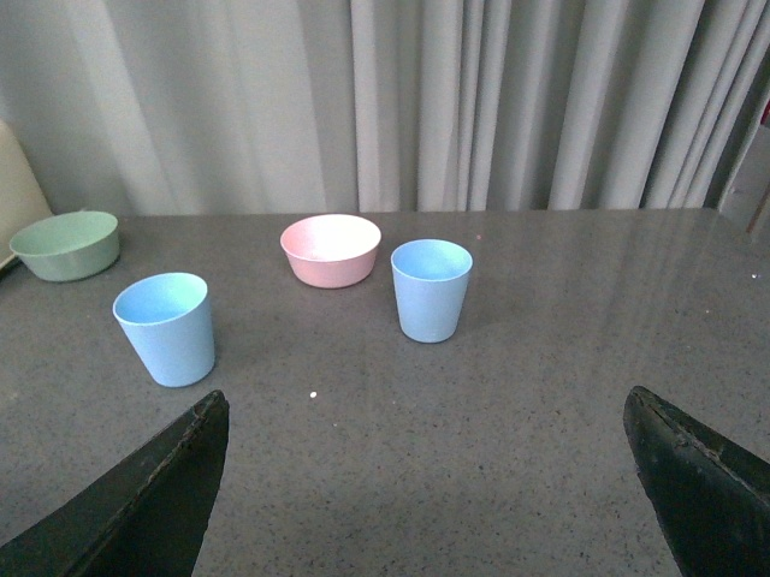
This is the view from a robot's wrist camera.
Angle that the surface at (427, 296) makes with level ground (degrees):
81°
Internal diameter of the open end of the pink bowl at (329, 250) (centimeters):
11.7 centimeters
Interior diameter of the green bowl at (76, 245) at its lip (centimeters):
10.8 centimeters
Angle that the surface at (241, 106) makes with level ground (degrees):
85°
